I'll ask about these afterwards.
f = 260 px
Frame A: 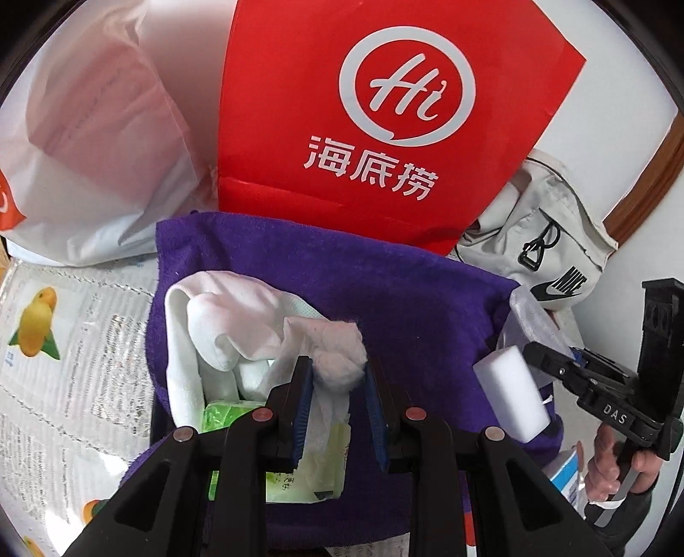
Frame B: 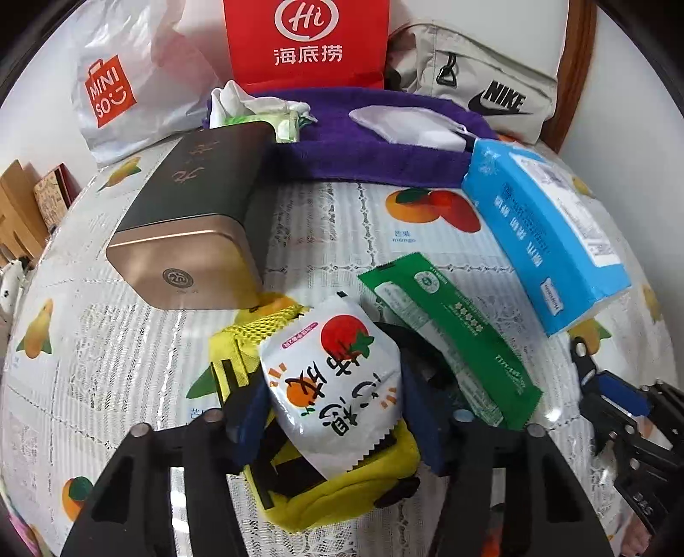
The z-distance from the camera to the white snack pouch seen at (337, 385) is 9.3 centimetres.
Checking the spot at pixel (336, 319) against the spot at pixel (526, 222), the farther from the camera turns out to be the spot at pixel (526, 222).
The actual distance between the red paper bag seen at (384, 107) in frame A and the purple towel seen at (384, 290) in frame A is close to 14.7 centimetres.
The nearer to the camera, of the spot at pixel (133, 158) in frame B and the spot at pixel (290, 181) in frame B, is the spot at pixel (290, 181) in frame B.
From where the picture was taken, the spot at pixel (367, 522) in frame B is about 8.9 centimetres away.
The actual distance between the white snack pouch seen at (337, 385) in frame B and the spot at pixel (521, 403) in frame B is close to 10.4 centimetres.
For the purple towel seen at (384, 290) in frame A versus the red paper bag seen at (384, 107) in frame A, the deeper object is the purple towel.
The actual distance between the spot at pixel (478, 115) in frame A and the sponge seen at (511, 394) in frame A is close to 20.6 centimetres.
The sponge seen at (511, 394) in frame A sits 16.5 centimetres from the camera.
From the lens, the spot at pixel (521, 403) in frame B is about 10.8 centimetres away.
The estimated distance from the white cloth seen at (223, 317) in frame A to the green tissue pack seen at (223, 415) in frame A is 4.6 centimetres.
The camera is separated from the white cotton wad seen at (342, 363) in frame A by 11.9 centimetres.
